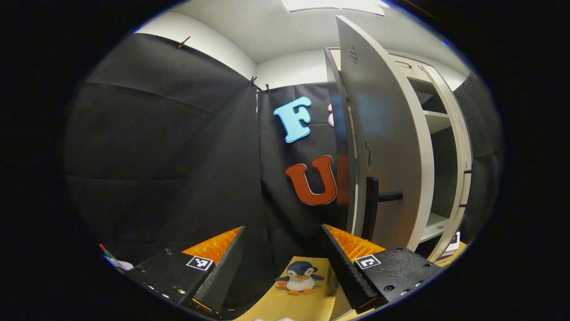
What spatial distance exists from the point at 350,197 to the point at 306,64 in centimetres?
163.7

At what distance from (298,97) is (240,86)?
0.421 metres

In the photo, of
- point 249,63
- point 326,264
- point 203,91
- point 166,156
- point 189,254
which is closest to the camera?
point 189,254

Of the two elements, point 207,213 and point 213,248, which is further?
point 207,213

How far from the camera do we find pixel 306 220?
0.941 meters

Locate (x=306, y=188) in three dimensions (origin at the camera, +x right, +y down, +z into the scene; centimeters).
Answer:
(13.8, 20.5, 94.7)

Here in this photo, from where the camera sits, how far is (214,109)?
65.3cm

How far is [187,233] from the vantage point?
474 mm

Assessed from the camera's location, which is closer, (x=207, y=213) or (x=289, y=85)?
(x=207, y=213)

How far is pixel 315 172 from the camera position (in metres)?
0.926

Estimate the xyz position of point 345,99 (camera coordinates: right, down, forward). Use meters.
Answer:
(0.158, -0.182, 0.337)

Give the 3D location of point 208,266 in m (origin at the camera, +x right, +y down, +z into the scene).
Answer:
(-0.048, 0.073, 0.059)

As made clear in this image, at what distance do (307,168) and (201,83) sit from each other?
837mm

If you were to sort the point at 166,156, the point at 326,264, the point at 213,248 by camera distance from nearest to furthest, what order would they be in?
the point at 213,248 < the point at 166,156 < the point at 326,264

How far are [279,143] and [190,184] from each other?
2.135 feet

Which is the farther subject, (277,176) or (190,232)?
(277,176)

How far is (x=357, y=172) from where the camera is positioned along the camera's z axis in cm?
32.4

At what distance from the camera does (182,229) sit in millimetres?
458

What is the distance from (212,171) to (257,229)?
1.813 feet

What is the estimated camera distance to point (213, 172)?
25.54 inches

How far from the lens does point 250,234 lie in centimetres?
82.0

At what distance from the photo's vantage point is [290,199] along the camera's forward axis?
3.195 ft

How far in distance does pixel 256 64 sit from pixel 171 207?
6.528ft
